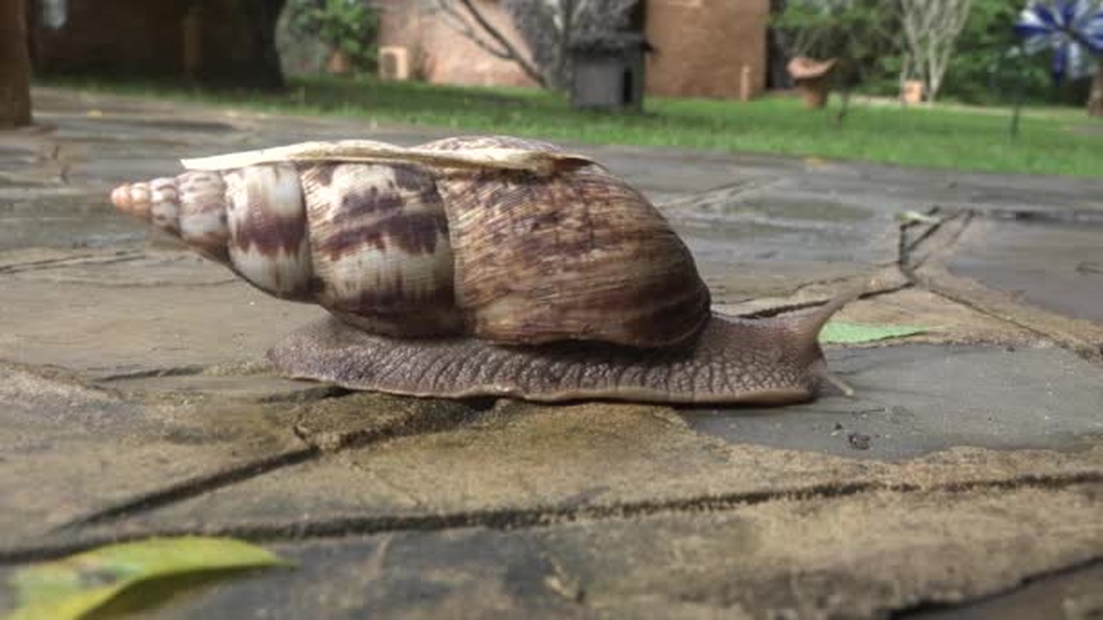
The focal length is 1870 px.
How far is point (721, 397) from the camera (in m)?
0.330
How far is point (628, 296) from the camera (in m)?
0.331
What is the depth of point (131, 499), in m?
0.270
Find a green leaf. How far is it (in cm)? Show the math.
Position in the image: (864, 332)
Edge pixels: (820, 334), (927, 329)
Size in pixels = √((927 − 820)² + (334 − 329)²) = 107 px
Physical size ≈ 2.3 cm
Distance from the camera = focal length × physical size ÷ size in pixels = 1870 × 2.3 ÷ 107 = 40.2 cm
